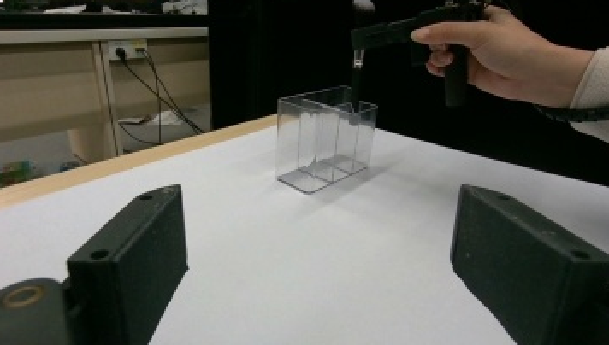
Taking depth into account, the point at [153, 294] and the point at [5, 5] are 198.2 centimetres apart.
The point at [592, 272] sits 7.0 centimetres from the camera.
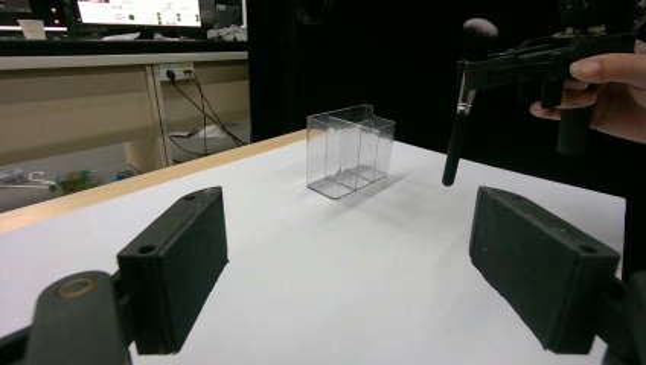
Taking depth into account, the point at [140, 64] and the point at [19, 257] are 139.3 centimetres apart.
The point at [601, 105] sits 30.8 centimetres from the camera.
